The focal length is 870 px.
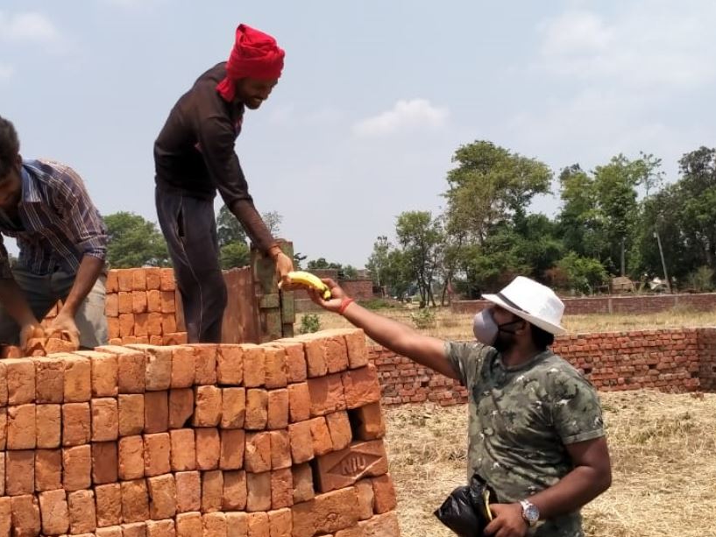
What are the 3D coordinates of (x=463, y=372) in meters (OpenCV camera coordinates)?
(0.40, 0.40, 3.34)

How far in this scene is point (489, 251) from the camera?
41346mm

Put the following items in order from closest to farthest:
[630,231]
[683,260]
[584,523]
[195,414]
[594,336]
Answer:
[195,414] < [584,523] < [594,336] < [683,260] < [630,231]

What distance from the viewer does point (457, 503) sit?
289 centimetres

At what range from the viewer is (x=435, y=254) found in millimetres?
44504

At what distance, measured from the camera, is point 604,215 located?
162 ft

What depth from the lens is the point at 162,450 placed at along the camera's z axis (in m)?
3.54

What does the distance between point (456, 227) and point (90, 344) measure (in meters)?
39.4

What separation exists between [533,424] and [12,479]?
1.96 metres

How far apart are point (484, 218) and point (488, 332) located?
40.6m

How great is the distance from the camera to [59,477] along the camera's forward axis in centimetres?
337

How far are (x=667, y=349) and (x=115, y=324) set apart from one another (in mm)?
10080

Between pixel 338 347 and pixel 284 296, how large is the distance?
126 centimetres

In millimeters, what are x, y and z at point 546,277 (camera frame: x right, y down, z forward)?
(8735, 407, 40855)

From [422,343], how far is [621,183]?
49.0 m

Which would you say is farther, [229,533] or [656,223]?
[656,223]

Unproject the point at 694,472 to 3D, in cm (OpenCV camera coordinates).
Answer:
(329, 200, 866)

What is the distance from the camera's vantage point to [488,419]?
3071 mm

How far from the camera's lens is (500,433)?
300 cm

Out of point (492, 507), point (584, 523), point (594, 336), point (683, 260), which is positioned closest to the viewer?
point (492, 507)

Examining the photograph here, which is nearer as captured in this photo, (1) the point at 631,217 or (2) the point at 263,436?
(2) the point at 263,436

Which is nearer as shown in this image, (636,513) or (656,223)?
(636,513)

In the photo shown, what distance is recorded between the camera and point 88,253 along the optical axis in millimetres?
3855
